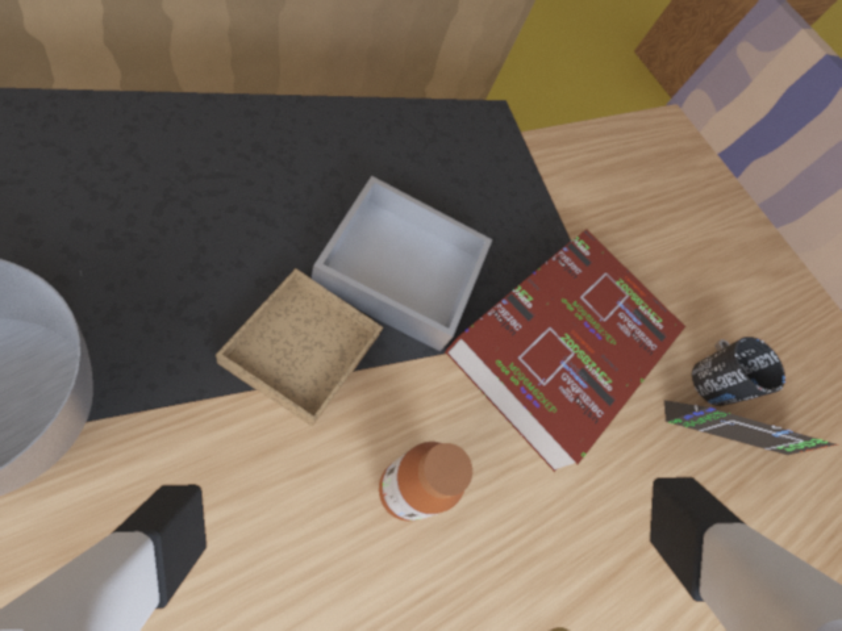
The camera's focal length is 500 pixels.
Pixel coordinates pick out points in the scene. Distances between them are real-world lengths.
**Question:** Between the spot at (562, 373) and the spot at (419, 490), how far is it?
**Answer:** Roughly 17.2 cm.

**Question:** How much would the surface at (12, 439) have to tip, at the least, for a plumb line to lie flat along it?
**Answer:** Roughly 90 degrees.

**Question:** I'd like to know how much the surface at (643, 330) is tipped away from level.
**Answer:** Roughly 0 degrees.

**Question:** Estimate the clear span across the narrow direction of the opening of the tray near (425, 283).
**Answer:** Roughly 10.0 cm.

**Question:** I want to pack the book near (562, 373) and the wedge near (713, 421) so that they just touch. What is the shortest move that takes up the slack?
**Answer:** Roughly 3.6 cm.

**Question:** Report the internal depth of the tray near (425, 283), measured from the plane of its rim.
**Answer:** Roughly 2.7 cm.

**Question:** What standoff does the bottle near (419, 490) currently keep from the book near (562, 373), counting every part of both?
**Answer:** Roughly 7.9 cm.

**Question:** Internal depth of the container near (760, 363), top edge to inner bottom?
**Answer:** Roughly 5.2 cm.

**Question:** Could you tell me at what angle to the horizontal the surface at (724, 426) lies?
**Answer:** Roughly 90 degrees.

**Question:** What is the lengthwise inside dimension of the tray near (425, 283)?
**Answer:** Roughly 11.3 cm.

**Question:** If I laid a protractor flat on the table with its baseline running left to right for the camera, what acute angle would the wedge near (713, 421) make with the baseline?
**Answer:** Roughly 9 degrees.

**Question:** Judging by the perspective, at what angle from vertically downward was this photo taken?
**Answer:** Roughly 31 degrees.

